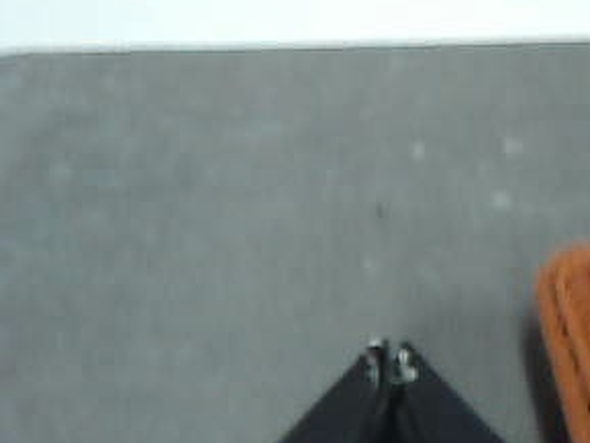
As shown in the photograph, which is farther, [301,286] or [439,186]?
[439,186]

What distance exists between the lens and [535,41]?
774mm

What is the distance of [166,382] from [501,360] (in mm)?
159

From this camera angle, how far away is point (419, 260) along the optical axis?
516 millimetres

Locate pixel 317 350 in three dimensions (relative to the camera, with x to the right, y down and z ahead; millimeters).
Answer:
(11, 63, 458)

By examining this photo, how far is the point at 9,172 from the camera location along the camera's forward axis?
2.060 feet

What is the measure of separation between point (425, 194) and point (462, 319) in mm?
122

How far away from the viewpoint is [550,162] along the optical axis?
59.8cm

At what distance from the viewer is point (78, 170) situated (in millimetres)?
623

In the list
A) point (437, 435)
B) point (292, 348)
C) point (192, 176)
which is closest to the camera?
point (437, 435)

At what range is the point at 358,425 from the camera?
0.104 m

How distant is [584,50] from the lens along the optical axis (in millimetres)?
751

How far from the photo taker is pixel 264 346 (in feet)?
1.518

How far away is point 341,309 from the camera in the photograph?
0.483 m

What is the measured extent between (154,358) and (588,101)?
0.388 meters

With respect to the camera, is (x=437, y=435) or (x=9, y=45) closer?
(x=437, y=435)

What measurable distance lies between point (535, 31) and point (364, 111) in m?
0.204

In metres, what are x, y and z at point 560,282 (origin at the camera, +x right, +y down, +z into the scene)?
(0.112, 0.026, 0.385)

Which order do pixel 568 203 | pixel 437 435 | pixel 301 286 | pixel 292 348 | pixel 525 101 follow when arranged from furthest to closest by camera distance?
pixel 525 101, pixel 568 203, pixel 301 286, pixel 292 348, pixel 437 435

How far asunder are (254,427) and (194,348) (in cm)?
6.5

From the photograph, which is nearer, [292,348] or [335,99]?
[292,348]

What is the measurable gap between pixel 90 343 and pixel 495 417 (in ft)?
0.660

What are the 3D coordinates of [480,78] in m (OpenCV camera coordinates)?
(0.145, -0.112, 0.714)
